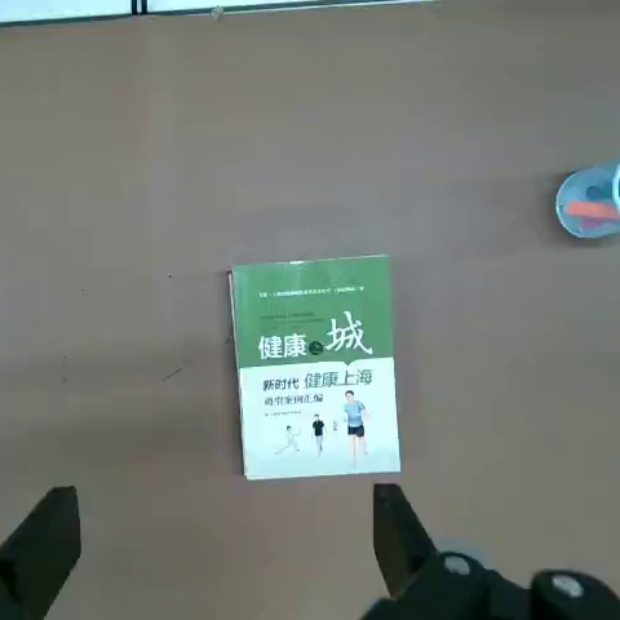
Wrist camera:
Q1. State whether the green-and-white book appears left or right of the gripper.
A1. Right

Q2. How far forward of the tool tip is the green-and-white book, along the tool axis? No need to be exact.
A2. 396mm

